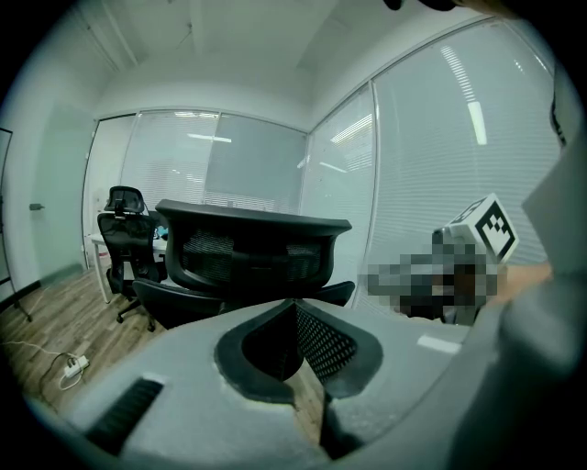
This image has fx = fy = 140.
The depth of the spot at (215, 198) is 155 centimetres.
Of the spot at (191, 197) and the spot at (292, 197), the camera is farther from the spot at (292, 197).
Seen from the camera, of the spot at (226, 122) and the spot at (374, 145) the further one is the spot at (226, 122).
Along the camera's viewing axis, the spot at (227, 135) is 146 centimetres out.
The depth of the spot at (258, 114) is 154 centimetres.
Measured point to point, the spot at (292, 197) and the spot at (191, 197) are 132 centimetres apart.
